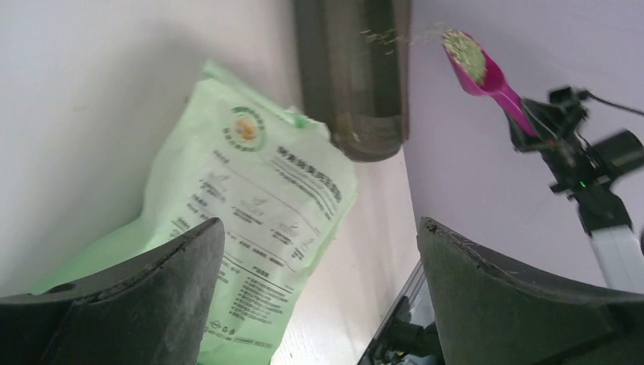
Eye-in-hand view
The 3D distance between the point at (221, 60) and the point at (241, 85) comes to 8 centimeters.
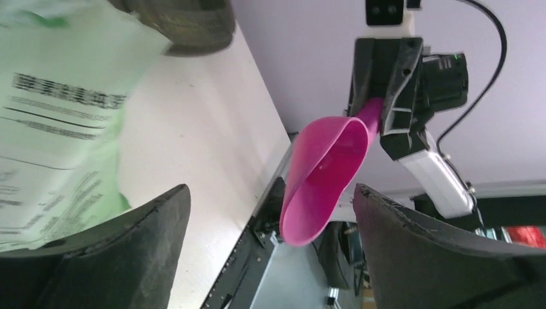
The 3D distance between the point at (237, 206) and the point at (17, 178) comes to 44 centimeters.
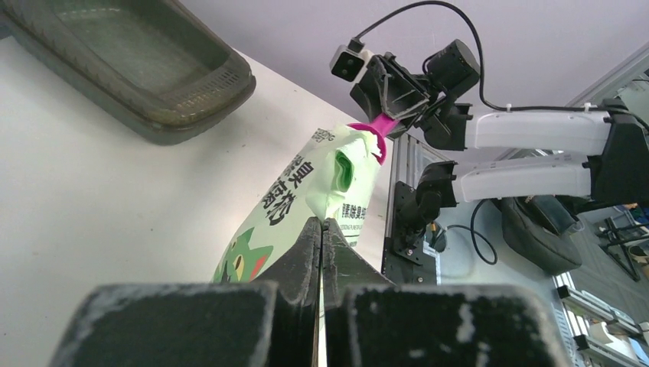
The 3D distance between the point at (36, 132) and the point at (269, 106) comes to 39 centimeters.
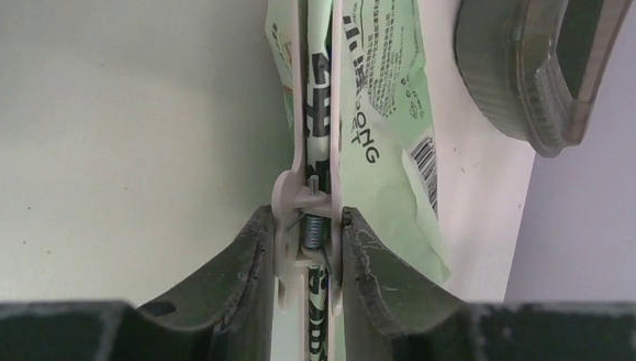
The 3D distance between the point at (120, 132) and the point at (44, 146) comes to 3 centimeters.
